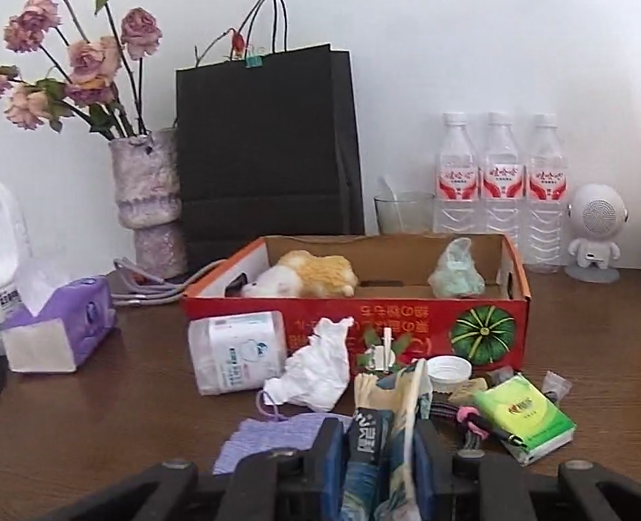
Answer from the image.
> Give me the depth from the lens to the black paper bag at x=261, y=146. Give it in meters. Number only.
0.664
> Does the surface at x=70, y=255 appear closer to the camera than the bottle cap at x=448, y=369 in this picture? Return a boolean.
false
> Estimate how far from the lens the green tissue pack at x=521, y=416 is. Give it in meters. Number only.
0.309
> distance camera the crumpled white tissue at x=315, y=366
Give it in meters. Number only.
0.387
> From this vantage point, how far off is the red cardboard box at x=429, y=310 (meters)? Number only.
0.413
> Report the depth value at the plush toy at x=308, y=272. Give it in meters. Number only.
0.598
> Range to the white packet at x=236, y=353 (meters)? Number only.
0.413
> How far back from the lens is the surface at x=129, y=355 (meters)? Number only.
0.528
